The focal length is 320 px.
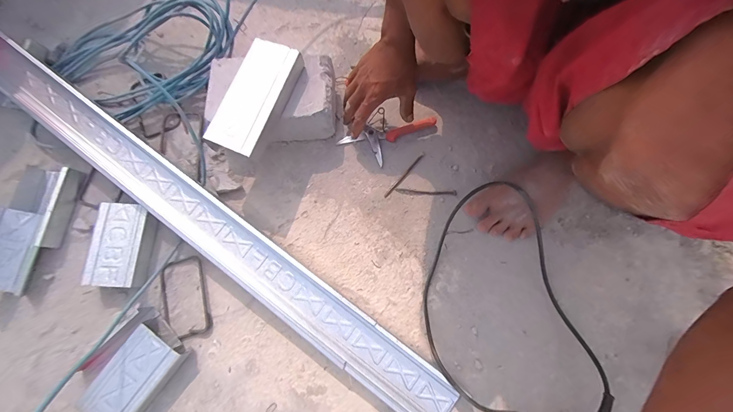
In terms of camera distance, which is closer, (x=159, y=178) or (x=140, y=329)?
(x=140, y=329)

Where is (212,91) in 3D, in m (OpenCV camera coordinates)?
(-0.248, -0.184, 0.510)

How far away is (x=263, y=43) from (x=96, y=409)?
1.846 feet

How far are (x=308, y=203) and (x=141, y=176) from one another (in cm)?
27.6

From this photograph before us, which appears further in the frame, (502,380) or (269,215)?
(269,215)

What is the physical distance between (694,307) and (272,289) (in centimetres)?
63.3

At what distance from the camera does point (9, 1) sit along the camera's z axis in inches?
25.20

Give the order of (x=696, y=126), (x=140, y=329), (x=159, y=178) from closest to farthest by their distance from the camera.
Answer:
1. (x=696, y=126)
2. (x=140, y=329)
3. (x=159, y=178)

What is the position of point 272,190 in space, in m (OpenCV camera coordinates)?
(-0.161, -0.026, 0.544)

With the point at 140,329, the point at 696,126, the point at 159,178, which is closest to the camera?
the point at 696,126

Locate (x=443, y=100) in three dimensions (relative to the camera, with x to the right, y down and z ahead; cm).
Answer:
(13.9, -19.0, 57.3)

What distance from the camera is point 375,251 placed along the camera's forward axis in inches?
20.07

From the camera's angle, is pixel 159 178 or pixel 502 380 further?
pixel 159 178

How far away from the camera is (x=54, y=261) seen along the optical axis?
514 mm

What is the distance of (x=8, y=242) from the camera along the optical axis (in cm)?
49.2

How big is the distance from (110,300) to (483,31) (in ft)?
2.053

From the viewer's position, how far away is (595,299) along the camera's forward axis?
1.572ft

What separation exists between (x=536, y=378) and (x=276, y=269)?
40.8 centimetres

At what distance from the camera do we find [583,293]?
0.482 m

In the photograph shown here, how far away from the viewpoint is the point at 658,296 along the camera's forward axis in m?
0.477

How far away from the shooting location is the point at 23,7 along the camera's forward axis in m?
0.634

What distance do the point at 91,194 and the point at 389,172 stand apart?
1.671 feet

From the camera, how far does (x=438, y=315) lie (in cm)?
48.3
